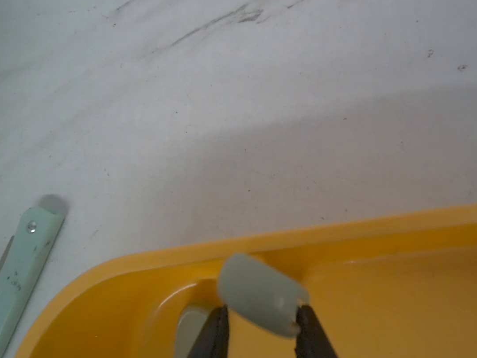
| the olive-grey knife located at 252,283 length | 24 mm. |
